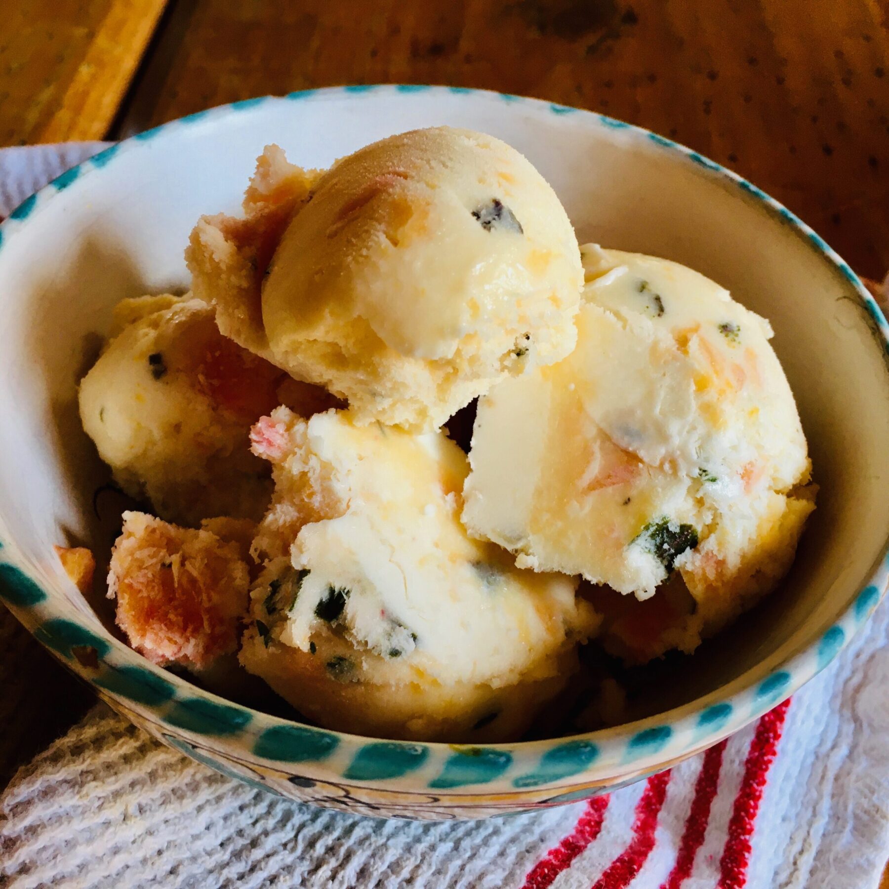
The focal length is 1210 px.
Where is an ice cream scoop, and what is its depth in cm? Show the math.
Pixel: (648, 444)
Opposite edges: (630, 255), (691, 646)
Apparent size = √((691 − 630)² + (646 − 255)²) = 396 px
Physical size ≈ 6.0 cm
Depth = focal length × physical size / apparent size = 1210 × 6.0 / 396 = 18.3 cm
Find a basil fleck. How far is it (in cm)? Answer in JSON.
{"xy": [666, 541], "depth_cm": 18.2}
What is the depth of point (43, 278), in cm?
19.7
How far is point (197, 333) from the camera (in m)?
0.199
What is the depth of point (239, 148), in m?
0.225
